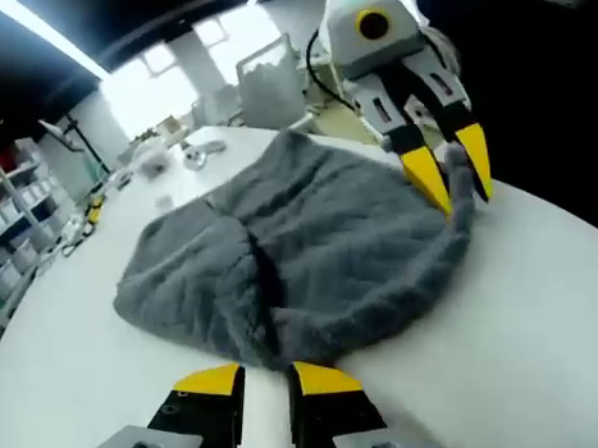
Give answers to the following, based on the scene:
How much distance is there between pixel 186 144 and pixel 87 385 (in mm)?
1117

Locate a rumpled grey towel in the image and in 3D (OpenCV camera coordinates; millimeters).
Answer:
[300, 247], at (1, 19, 221)

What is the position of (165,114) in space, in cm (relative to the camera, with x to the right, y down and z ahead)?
(-266.7, -233.6, 482.0)

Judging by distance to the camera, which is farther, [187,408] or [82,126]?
[82,126]

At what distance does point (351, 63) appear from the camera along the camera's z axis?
7.09 inches

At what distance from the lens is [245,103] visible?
120.7 centimetres

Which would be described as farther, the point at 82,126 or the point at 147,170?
the point at 82,126

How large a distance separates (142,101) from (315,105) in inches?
138.14

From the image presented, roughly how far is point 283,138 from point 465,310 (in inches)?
13.36

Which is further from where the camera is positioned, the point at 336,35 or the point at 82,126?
the point at 82,126

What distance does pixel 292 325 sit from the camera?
6.00 inches

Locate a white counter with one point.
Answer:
[542,311]

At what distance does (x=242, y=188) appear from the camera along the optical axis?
1.179 ft

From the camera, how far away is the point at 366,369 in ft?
0.412

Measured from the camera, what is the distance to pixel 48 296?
0.482 m

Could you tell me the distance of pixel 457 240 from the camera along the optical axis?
147 millimetres

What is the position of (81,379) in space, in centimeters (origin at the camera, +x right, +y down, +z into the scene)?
(-23.5, 16.9, 18.8)

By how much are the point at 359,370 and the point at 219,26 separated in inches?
260.52

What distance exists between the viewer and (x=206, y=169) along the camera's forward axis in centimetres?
61.6
